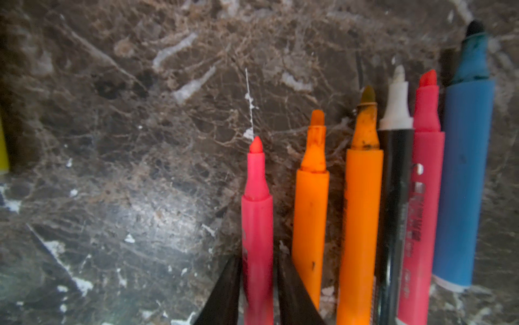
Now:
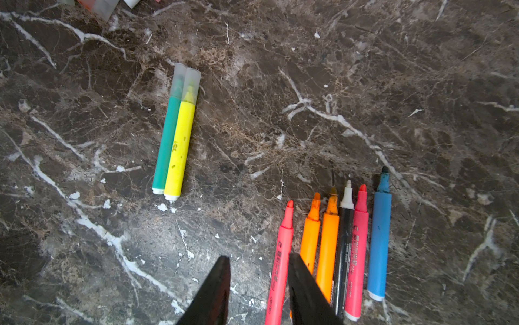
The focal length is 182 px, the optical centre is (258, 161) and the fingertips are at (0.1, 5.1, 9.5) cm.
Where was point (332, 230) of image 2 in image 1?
[369, 183]
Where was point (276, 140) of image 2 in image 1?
out of view
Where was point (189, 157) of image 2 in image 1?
[8, 74]
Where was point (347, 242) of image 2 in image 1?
[402, 202]
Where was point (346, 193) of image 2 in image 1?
[394, 96]
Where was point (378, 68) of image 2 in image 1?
out of view
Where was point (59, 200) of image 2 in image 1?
out of view
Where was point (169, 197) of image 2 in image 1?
out of view
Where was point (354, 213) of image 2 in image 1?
[415, 137]
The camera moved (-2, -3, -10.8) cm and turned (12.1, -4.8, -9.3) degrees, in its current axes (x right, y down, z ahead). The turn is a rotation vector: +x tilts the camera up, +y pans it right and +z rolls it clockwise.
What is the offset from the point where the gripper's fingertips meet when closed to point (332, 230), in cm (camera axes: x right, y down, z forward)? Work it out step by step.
In image 1: (369, 183)
Lens distortion: small
Without the rotation = (369, 183) rotated by (-12.1, 4.8, 9.3) degrees = (390, 248)
Shift in x = 390 - 332 = 58 px
Pixels from centre = 390 - 258 = 132 px
Depth = (focal length · move right - pixels from centre · move ahead) / shift = (182 · (-2) - 132 · (-10.8)) / 58 = (-364 - (-1425.6)) / 58 = 1061.6 / 58 = 18.3 cm
Right of the camera ≈ 7.4 cm
Down from the camera ≈ 6.5 cm
Offset = (right, down, depth) - fingertips = (7.4, 6.5, 18.3) - (0.1, 5.1, 9.5) = (7.3, 1.4, 8.8) cm
Between the fingers? no
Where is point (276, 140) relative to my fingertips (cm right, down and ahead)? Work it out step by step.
In image 1: out of view, so can't triangulate
Depth ≈ 20.3 cm
Right of the camera = (x - centre x) · depth / focal length = (276 - 258) · 20.3 / 182 = 2.0 cm
Down from the camera = (y - centre y) · depth / focal length = (140 - 161) · 20.3 / 182 = -2.3 cm
Offset = (right, down, depth) - fingertips = (2.0, -2.3, 20.3) - (0.1, 5.1, 9.5) = (1.9, -7.4, 10.8) cm
Between the fingers? no
